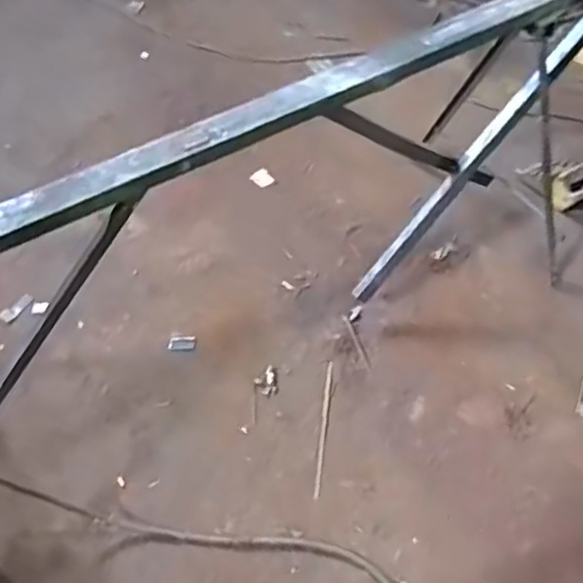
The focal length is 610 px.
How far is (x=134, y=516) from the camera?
1.419 metres

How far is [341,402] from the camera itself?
5.150 ft

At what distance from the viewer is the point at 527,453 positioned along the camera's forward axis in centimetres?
145.5

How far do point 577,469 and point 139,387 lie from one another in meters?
1.111

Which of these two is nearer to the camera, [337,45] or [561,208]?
[561,208]

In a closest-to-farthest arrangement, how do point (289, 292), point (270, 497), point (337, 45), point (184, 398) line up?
point (270, 497), point (184, 398), point (289, 292), point (337, 45)

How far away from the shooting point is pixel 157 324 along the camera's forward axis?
5.783ft

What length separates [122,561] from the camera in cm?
135.4

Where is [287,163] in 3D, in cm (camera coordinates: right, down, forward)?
(-1.5, -45.4, 214.3)

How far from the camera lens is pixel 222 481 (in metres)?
1.451

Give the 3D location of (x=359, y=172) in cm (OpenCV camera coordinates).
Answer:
(23.1, -40.2, 204.7)

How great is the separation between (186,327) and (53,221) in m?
0.720

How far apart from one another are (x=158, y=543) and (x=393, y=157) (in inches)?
54.65

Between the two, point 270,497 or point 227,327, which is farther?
point 227,327

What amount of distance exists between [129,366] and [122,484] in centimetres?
34.1

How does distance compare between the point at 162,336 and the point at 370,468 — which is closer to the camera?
the point at 370,468

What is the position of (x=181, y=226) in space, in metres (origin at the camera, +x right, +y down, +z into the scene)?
(-0.361, -0.215, 1.988)

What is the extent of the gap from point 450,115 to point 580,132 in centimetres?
57.2

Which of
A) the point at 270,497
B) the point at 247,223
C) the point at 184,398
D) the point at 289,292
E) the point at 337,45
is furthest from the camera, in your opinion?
the point at 337,45

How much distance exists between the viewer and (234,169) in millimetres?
2134

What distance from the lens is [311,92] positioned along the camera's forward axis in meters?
1.222

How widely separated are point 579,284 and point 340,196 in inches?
30.53

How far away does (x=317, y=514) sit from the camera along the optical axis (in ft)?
4.574
